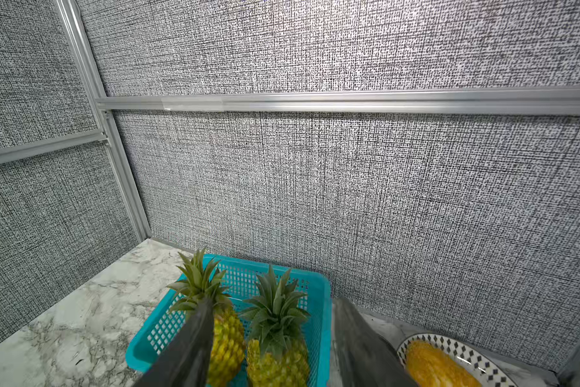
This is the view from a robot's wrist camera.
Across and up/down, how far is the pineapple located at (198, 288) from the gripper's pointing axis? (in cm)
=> 13.5 centimeters to the left, 22.2 centimeters down.
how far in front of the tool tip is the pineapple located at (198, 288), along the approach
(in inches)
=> 7.8 inches.
